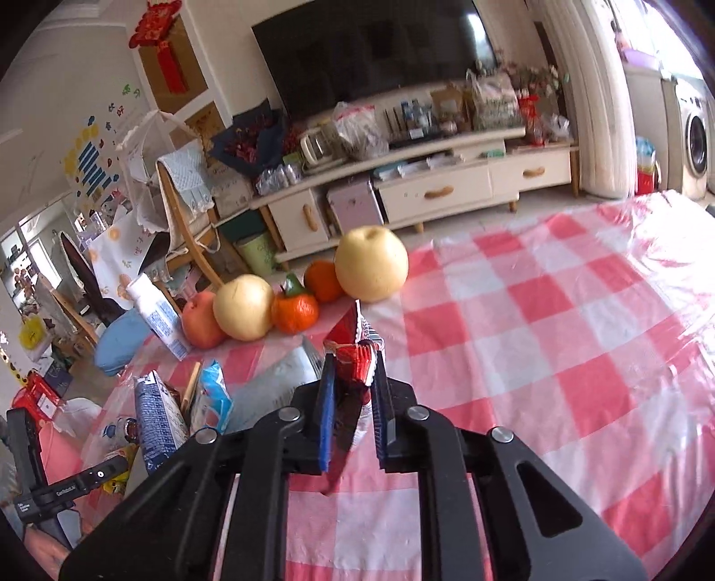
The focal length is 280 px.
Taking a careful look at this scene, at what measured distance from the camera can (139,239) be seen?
1.092 m

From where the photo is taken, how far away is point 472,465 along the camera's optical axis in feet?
0.204

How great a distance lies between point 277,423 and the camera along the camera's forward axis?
0.070 meters

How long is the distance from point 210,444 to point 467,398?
0.170m

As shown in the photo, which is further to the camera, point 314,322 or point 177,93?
point 177,93

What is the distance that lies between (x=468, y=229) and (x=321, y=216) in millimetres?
724

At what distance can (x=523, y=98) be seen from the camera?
891mm

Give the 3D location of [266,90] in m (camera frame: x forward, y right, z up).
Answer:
(1.166, -0.483, 1.124)

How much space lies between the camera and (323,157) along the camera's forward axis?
1.203 m

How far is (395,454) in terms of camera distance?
64mm

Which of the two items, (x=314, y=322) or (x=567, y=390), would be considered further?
(x=314, y=322)

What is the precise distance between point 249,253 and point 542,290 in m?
1.508

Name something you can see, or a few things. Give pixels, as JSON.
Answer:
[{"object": "grey packet", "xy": [277, 384]}, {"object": "red snack wrapper", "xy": [346, 330]}]

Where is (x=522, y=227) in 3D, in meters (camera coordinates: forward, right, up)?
(0.315, 0.231, 0.087)

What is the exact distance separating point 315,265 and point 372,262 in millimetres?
79

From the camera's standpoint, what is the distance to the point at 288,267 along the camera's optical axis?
4.923 ft

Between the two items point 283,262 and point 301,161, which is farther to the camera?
point 283,262

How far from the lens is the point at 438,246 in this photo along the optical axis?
1.147 ft
